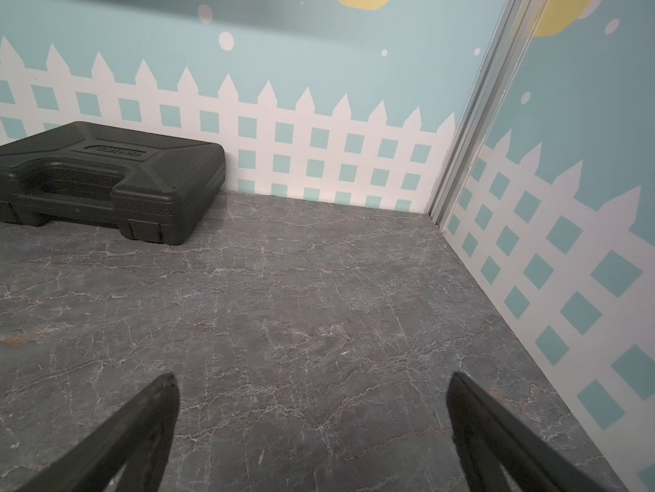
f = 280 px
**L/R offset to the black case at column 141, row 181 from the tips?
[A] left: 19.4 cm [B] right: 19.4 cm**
[A]

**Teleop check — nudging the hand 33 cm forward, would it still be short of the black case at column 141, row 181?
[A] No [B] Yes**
[A]

